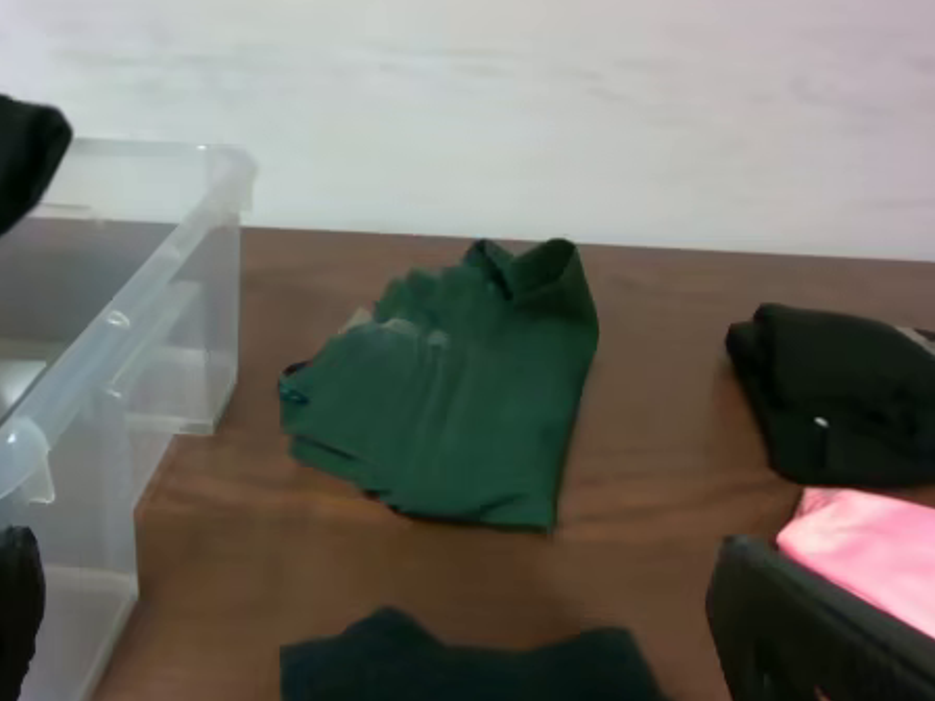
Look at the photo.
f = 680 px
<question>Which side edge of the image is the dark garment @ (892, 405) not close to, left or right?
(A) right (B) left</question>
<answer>B</answer>
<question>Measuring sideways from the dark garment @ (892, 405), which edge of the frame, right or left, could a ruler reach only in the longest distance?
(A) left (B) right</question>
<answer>A</answer>
